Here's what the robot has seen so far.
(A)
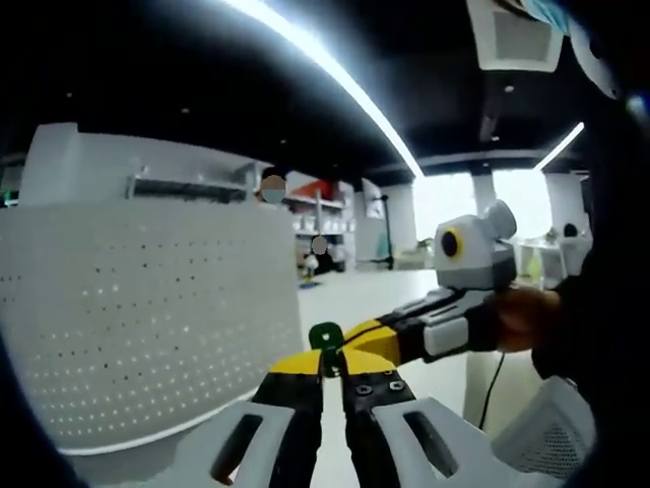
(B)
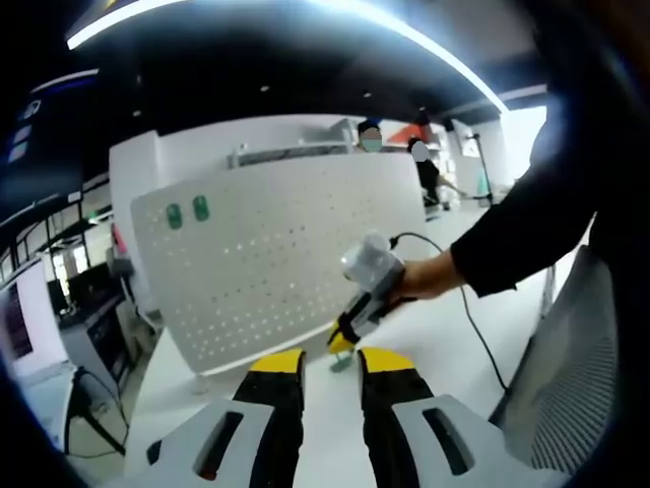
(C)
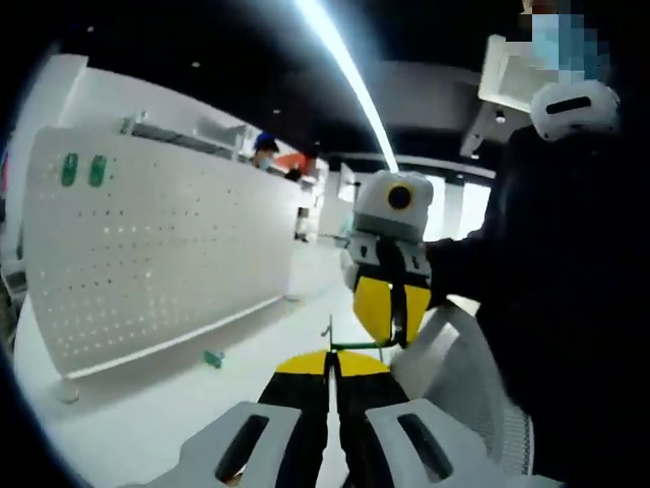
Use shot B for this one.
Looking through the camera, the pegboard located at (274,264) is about 40 cm away.
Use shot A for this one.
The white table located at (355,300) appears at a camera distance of 104 cm.
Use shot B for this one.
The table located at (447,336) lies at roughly 33 cm from the camera.
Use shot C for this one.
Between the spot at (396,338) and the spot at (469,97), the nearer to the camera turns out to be the spot at (396,338).
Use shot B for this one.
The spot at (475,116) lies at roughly 347 cm from the camera.
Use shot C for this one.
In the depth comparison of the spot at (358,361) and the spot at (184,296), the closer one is the spot at (358,361).
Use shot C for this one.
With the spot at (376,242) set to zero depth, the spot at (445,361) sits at 7 cm.
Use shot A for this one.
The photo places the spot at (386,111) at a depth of 276 cm.
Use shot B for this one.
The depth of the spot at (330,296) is 47 cm.
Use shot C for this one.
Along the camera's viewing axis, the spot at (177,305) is 33 cm out.
